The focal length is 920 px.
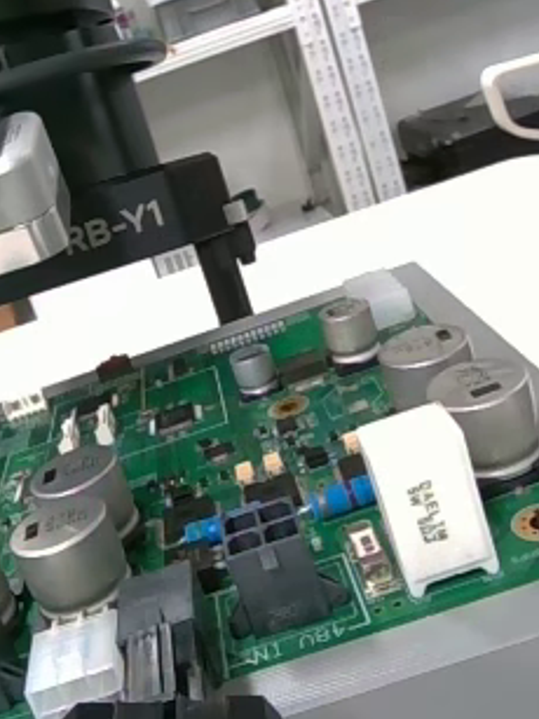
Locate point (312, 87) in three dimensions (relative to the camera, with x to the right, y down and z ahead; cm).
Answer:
(11.7, -74.6, 250.1)

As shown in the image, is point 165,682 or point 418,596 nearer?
point 165,682

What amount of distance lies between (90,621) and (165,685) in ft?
0.102

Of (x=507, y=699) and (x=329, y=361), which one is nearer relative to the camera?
(x=507, y=699)

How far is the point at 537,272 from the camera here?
2.071 feet

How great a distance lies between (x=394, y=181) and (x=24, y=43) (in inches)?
94.96

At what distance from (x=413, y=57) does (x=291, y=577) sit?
2845 millimetres

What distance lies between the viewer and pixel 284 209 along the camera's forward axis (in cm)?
291.8

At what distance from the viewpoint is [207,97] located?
8.941 feet

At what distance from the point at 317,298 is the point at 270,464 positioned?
3.96 inches

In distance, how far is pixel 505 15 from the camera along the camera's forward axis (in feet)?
9.183

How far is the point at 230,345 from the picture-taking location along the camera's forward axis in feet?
0.914

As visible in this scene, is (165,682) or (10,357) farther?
(10,357)

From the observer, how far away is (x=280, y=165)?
9.370ft

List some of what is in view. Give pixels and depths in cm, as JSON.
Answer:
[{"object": "plug", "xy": [155, 649], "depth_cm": 13.6}]

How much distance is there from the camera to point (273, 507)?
6.33 inches

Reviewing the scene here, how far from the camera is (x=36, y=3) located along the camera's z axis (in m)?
0.281

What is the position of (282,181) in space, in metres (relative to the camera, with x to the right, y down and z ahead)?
(0.038, -0.563, 2.887)
